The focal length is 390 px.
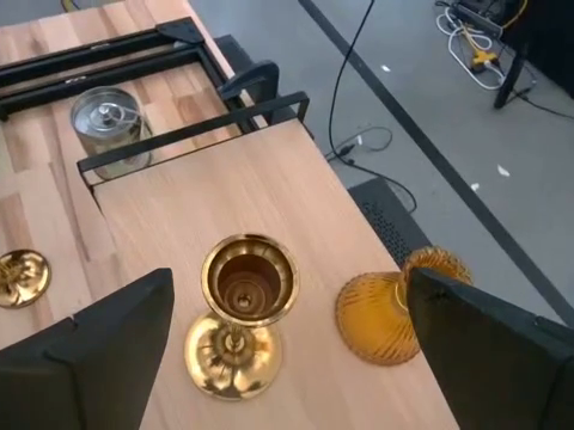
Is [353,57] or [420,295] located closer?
[420,295]

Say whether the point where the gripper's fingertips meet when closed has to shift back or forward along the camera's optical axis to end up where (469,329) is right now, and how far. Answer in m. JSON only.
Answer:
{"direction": "back", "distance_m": 0.026}

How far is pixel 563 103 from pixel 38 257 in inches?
90.96

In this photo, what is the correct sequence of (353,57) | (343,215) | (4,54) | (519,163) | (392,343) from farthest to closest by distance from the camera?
(353,57) > (519,163) > (4,54) > (343,215) > (392,343)

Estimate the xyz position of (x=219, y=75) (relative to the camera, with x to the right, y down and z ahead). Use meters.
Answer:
(-0.102, -0.209, 0.576)

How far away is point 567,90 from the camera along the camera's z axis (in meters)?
2.02

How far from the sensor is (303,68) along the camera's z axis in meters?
1.86

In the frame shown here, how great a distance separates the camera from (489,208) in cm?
160.7

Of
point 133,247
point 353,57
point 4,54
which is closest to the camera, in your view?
point 133,247

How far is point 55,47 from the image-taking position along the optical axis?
1.877 feet

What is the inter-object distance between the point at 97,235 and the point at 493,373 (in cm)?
45.0

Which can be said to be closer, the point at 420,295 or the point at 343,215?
the point at 420,295

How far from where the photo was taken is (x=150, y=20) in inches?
24.70

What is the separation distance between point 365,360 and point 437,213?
1.39 meters

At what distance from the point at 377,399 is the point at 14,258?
1.294 feet

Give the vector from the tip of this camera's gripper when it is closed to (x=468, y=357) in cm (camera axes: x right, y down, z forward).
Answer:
(3.6, 1.1, -2.5)

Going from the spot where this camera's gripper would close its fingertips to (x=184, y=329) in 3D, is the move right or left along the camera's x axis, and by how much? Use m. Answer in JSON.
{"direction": "left", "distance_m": 0.075}

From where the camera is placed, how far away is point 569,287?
148.5 cm

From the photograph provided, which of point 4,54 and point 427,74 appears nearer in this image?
point 4,54

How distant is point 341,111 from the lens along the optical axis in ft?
5.76

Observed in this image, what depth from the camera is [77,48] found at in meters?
0.55

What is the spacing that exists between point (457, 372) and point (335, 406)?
0.659 ft

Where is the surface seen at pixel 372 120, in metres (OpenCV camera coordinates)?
(0.375, -0.421, 1.756)

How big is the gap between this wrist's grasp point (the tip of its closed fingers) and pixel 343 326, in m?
0.19

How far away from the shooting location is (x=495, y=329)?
0.08 m

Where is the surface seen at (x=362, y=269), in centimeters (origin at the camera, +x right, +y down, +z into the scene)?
(6.0, 4.3, 31.3)

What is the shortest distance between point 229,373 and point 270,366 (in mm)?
29
